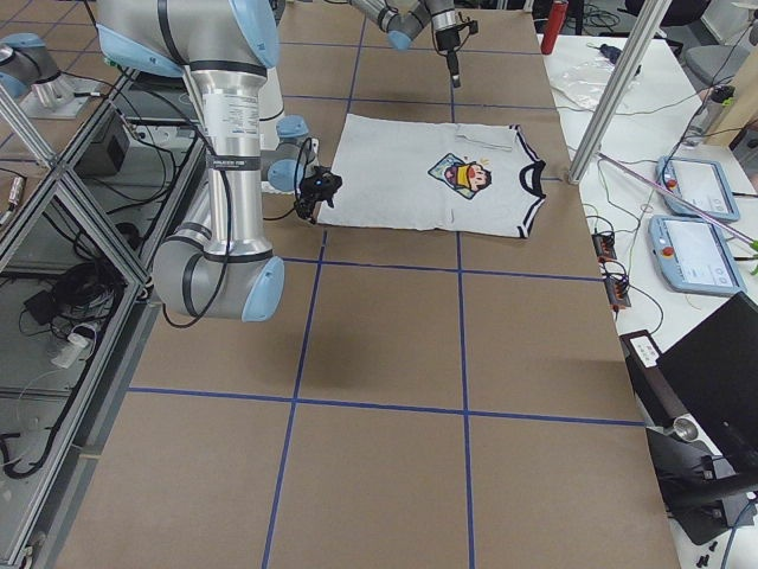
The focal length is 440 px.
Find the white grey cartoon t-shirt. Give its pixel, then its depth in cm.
(386, 172), 146.6 cm
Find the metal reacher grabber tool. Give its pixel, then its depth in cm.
(651, 183), 155.0 cm
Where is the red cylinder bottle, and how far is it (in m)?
(556, 19), 1.980 m
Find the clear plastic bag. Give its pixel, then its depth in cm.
(585, 82), 196.9 cm
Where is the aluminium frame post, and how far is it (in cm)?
(621, 84), 114.1 cm
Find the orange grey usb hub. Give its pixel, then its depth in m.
(604, 245), 1.380 m
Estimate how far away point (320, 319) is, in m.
1.150
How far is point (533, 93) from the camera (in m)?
1.753
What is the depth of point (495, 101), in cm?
171.2
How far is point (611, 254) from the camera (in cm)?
137.8
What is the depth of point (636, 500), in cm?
90.3
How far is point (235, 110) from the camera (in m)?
0.673
